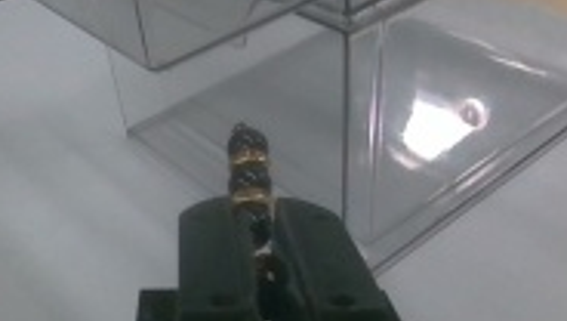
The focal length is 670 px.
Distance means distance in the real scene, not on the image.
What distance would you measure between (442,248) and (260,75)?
0.323ft

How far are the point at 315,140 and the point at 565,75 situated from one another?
4.88 inches

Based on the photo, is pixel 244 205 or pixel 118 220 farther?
pixel 118 220

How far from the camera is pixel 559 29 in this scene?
0.276m

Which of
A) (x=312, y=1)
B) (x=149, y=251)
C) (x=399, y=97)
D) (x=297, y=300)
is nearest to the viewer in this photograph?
(x=297, y=300)

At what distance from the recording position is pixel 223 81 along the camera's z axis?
27.4cm

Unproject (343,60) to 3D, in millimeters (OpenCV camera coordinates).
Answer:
(16, -28, 194)

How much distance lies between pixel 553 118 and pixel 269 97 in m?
0.137

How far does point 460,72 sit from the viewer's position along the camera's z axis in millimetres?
242

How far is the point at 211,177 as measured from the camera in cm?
30.8

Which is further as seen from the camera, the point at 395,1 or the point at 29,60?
the point at 29,60

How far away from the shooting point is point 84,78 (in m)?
0.395

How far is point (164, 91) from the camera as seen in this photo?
1.024 feet

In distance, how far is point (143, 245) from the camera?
0.279 metres

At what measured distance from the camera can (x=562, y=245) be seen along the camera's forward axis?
0.878 feet

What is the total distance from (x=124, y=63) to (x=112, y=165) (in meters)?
0.050

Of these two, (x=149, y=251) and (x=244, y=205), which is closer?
(x=244, y=205)

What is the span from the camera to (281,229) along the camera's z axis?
9.6 centimetres

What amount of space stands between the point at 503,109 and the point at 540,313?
81mm

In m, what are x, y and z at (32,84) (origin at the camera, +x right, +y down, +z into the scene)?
(-0.153, -0.046, 0.395)

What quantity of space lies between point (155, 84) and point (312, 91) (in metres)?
0.117

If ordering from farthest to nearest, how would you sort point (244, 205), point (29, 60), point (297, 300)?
1. point (29, 60)
2. point (244, 205)
3. point (297, 300)

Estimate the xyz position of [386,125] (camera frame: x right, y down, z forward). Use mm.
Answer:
(32, -11, 221)
